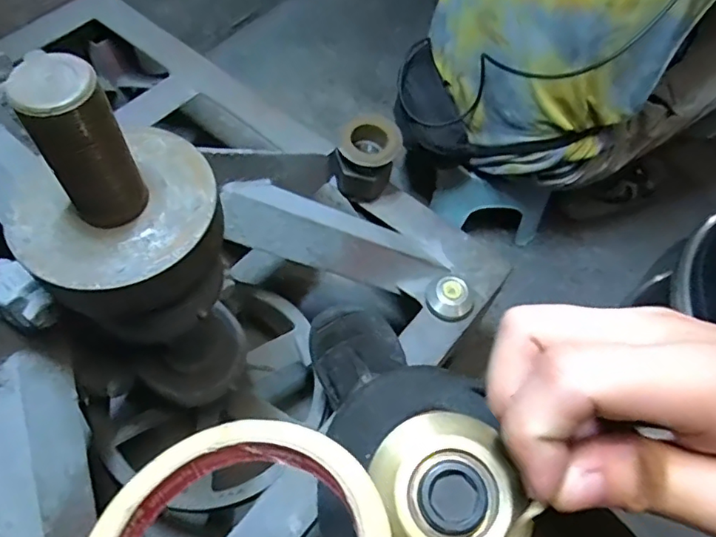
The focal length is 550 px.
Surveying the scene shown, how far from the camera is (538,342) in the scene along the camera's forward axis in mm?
180

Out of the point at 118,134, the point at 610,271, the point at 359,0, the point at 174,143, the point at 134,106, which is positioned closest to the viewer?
the point at 118,134

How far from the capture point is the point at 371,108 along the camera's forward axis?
1.23 m

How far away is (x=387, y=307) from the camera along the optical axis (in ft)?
3.31

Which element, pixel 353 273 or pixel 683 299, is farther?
pixel 683 299

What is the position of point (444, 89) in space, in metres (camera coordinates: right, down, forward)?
(0.131, -0.273, 0.837)

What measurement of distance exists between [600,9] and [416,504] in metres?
0.61

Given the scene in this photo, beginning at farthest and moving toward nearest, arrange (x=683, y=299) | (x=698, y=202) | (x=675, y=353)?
(x=698, y=202)
(x=683, y=299)
(x=675, y=353)

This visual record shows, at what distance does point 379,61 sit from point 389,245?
698 mm

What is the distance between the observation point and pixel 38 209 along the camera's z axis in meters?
0.39

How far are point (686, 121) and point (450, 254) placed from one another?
15.64 inches

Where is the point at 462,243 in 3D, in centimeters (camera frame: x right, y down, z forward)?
(14.8, -3.5, 78.0)

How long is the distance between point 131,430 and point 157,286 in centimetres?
41.0

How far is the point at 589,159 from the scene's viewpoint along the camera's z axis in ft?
2.69

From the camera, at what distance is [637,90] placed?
27.92 inches

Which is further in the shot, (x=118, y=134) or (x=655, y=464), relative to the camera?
(x=118, y=134)

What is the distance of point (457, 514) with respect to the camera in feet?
0.65

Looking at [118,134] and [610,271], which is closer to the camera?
[118,134]

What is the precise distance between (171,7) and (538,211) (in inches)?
33.26

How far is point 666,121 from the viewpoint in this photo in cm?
80.7

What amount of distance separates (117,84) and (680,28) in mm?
932

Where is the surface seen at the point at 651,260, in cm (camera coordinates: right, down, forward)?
(59.0, -1.6, 110.8)

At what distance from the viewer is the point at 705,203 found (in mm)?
1206
